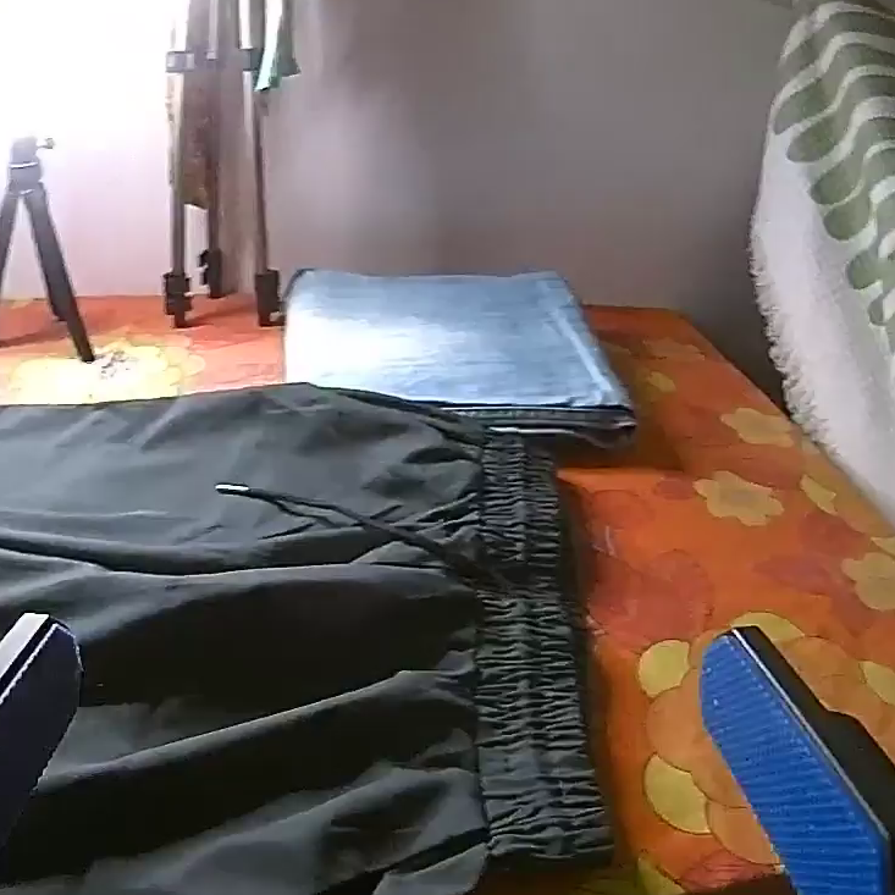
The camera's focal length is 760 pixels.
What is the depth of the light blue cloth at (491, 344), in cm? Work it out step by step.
True size ≈ 26.4 cm
Opposite edges: (286, 317), (606, 360)
Size in the image = √((606 - 286)² + (360 - 317)²) = 323 px
Distance = focal length · true size / size in the image = 760 · 26.4 / 323 = 62.1 cm
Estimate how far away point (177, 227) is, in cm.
64.9
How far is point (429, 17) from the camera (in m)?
0.652
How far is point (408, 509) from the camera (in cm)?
42.5
